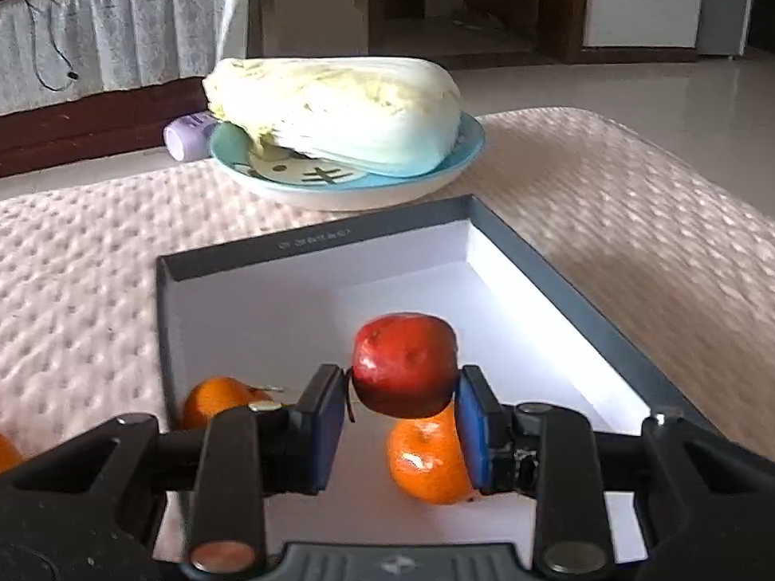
If you stood where the camera is, facing the same way, which way, left or right, would you turn your head to look straight at the pink quilted cover near (3, 299)?
[A] left
[B] right
Answer:
A
For the part of the pink quilted cover near (3, 299) to be deleted by the crop, which half of the frame should be trimmed off, right or left?
[A] right
[B] left
Answer:
B
